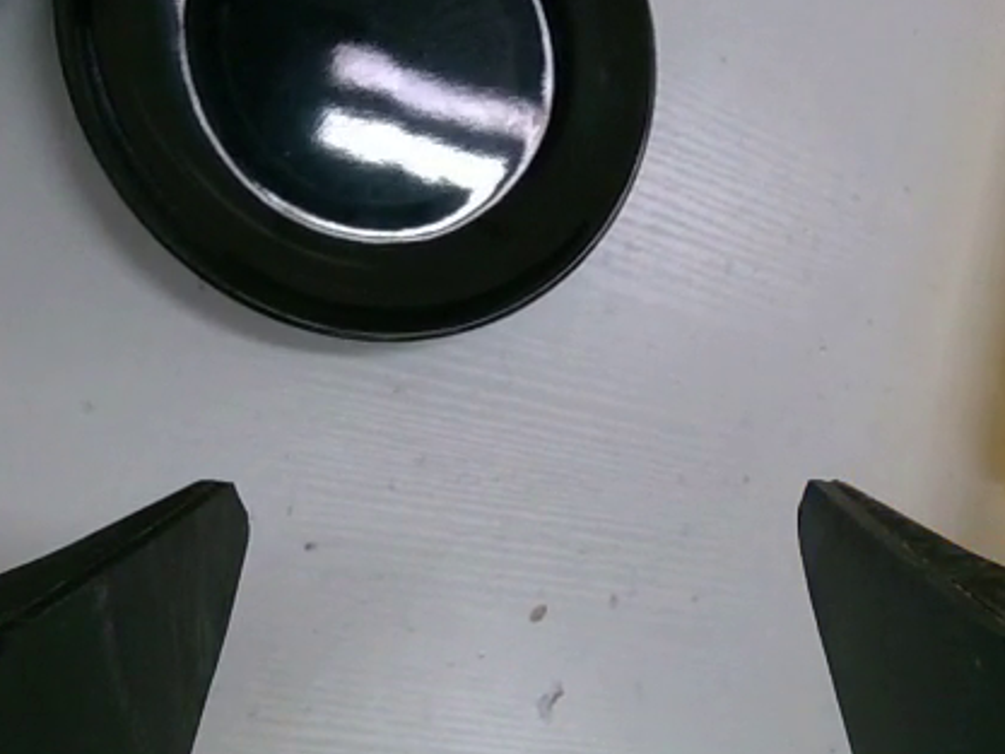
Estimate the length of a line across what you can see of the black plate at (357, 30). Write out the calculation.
Real size ≈ 14.8 cm
Edge pixels: (66, 73), (654, 73)
Apparent size = 654 − 66 = 588 px
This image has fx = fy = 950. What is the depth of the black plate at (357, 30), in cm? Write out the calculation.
Depth = focal length × real size ÷ apparent size = 950 × 14.8 ÷ 588 = 23.9 cm
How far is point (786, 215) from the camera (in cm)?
30.1
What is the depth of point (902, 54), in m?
0.314
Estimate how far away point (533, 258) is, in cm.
25.5
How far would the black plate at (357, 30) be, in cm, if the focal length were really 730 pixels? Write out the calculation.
Depth = focal length × real size ÷ apparent size = 730 × 14.8 ÷ 588 = 18.4 cm
